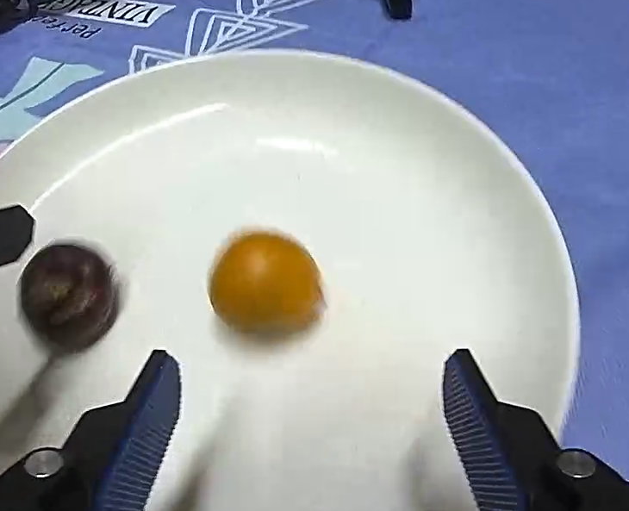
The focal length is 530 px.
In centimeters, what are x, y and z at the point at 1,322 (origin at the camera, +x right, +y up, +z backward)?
(-13.2, -3.0, -19.5)

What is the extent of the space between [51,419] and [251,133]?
0.156 m

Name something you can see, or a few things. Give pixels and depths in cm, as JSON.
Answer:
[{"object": "plate", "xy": [397, 156], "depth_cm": 22.8}, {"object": "purple fruit", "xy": [67, 296], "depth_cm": 18.0}]

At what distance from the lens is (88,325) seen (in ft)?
0.595

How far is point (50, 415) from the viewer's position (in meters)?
0.174

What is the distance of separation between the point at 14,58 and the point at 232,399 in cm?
33.6

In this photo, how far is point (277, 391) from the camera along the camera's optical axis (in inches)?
7.00

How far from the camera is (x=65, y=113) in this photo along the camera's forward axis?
0.235 metres

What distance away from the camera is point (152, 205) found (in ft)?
0.763

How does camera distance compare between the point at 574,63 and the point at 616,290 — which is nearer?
the point at 616,290

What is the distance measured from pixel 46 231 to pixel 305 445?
0.497 ft

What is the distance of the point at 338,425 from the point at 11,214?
0.121m

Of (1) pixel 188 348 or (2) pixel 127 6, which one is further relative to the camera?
(2) pixel 127 6

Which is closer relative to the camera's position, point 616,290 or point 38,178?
point 616,290

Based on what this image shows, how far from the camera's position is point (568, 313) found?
0.512 ft

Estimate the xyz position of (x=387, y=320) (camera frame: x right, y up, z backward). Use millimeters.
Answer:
(26, -24, -190)

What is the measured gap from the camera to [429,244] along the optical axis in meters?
0.205

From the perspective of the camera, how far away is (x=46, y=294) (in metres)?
0.180
